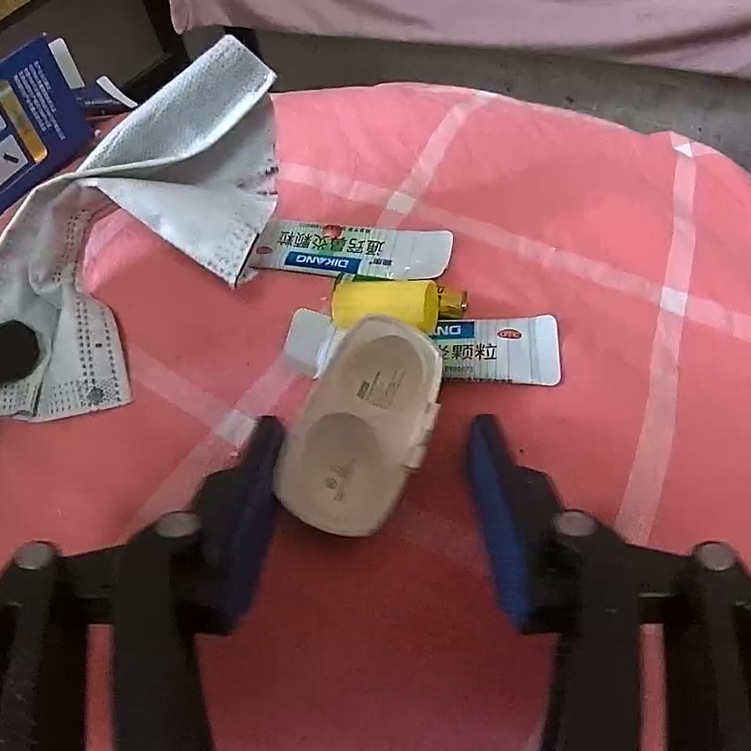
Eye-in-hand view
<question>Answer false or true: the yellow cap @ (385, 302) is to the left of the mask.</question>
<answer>False.</answer>
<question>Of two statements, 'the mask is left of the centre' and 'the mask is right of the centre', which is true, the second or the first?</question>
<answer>The first.</answer>
